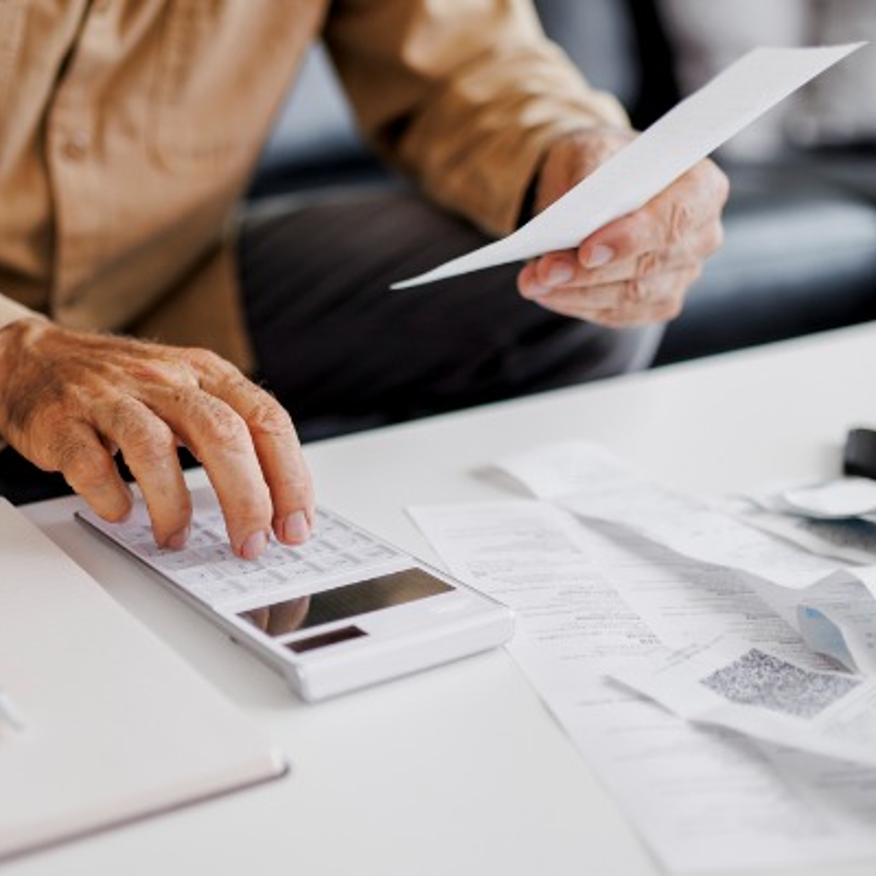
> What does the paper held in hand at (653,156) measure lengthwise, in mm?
205 millimeters
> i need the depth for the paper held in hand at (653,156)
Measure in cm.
79.4 centimeters
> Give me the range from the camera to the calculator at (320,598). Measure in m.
0.707 meters
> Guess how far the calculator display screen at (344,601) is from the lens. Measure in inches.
27.7 inches
